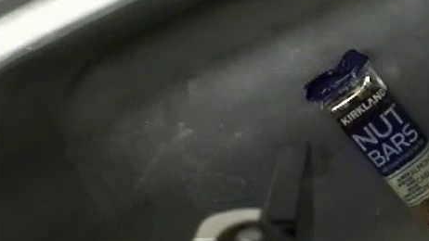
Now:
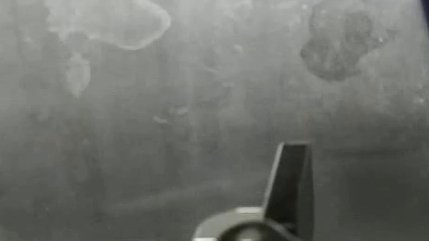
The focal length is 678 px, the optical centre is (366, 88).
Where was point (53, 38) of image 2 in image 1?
[197, 210]
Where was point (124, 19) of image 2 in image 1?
[224, 189]
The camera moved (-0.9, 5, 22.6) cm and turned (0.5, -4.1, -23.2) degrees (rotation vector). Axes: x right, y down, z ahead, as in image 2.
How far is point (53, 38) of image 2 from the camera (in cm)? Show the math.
In image 1: (197, 210)
Lens distortion: small
Without the rotation = (197, 210) rotated by (-0.5, 4.1, 23.2) degrees = (212, 148)
Disparity in x = 212 - 53 = 159 px
Pixels from centre = 212 - 366 = -154 px
Depth = (focal length × move right - pixels from centre × move ahead) / disparity = (678 × (-0.9) - (-154) × 22.6) / 159 = (-610.2 - (-3480.4)) / 159 = 2870.2 / 159 = 18.1 cm
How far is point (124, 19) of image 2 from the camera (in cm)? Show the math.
In image 1: (224, 189)
Lens distortion: small
Without the rotation = (224, 189) rotated by (-0.5, 4.1, 23.2) degrees = (244, 140)
Disparity in y = 140 - 19 = 121 px
Pixels from centre = 140 - 88 = 52 px
Depth = (focal length × move down - pixels from centre × move ahead) / disparity = (678 × 5 - 52 × 22.6) / 121 = (3390 - 1175.2) / 121 = 2214.8 / 121 = 18.3 cm
